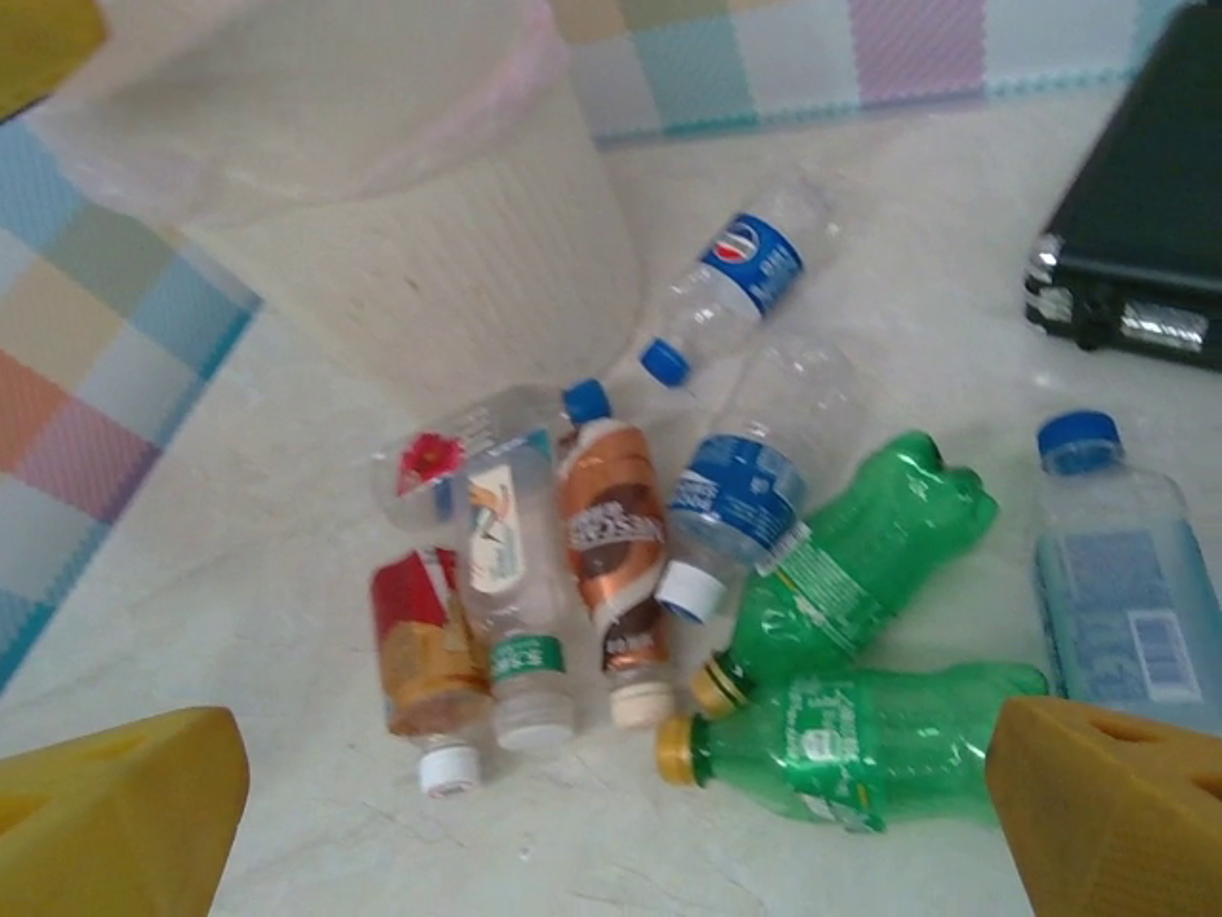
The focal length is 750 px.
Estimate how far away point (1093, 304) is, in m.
0.363
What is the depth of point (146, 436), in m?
0.750
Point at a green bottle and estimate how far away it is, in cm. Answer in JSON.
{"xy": [909, 514], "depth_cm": 32.5}
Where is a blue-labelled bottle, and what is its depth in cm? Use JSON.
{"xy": [1121, 581], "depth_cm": 28.3}
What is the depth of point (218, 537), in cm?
60.6
